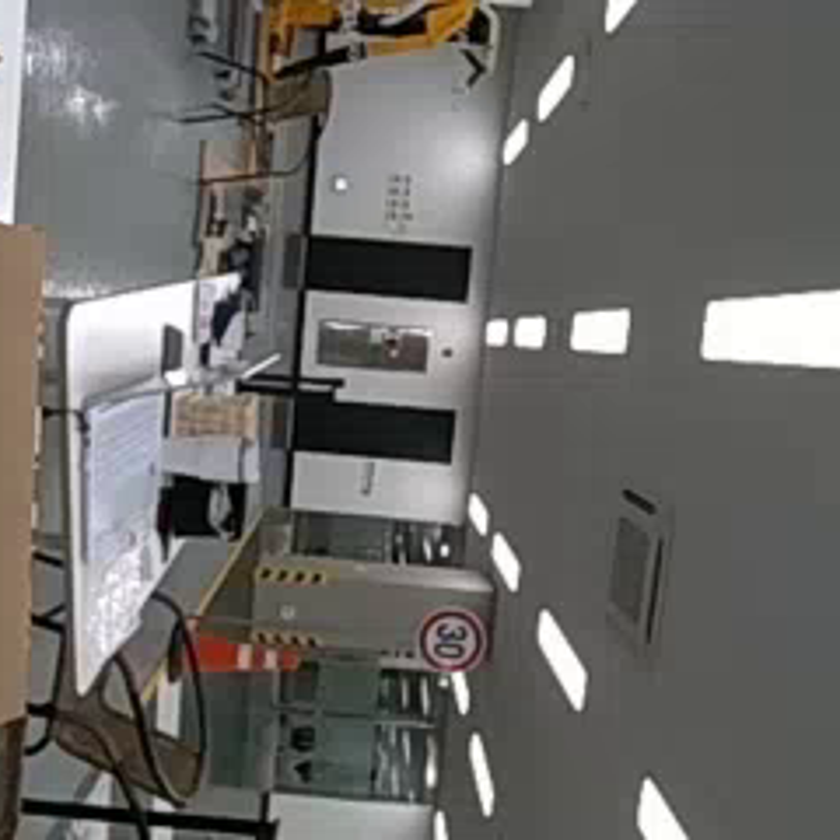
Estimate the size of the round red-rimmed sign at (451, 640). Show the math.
Physical size ≈ 41.9 cm
Edges: (421, 640), (484, 640)
Apparent size = 484 - 421 = 63 px
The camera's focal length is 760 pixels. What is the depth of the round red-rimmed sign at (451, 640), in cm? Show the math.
Distance from the camera = focal length × physical size / apparent size = 760 × 41.9 / 63 = 505.5 cm
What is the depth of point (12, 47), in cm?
57.3
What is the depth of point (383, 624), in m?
8.311
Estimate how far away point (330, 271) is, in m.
10.234
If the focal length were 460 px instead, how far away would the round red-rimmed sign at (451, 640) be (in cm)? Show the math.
Distance from the camera = focal length × physical size / apparent size = 460 × 41.9 / 63 = 305.9 cm
